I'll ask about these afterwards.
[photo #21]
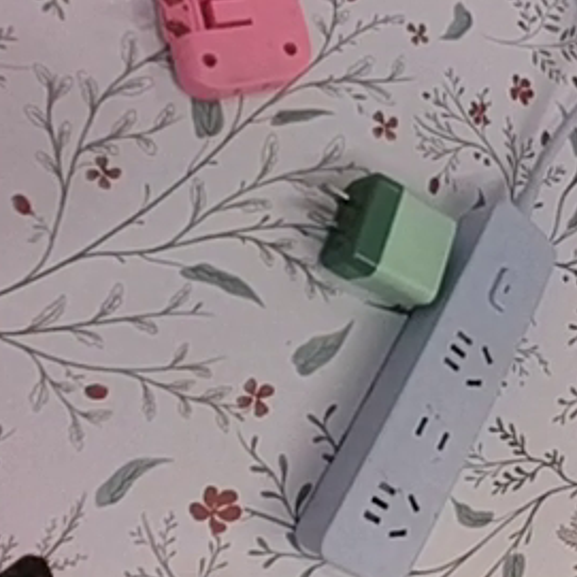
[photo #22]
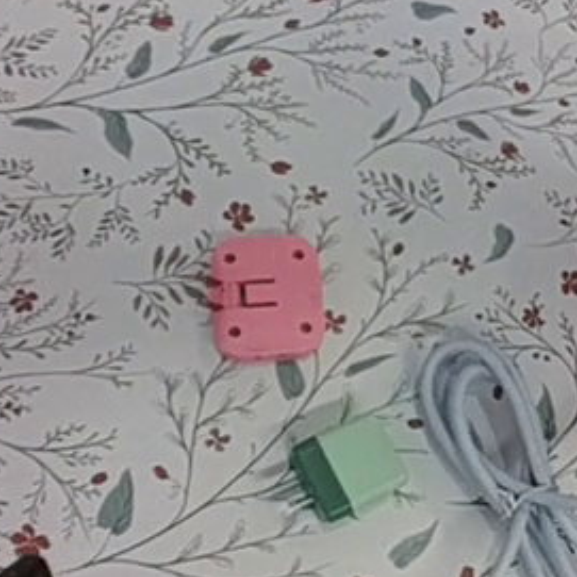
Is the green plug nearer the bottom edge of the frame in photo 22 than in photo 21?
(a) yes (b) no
a
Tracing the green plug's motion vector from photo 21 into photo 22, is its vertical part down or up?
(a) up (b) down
b
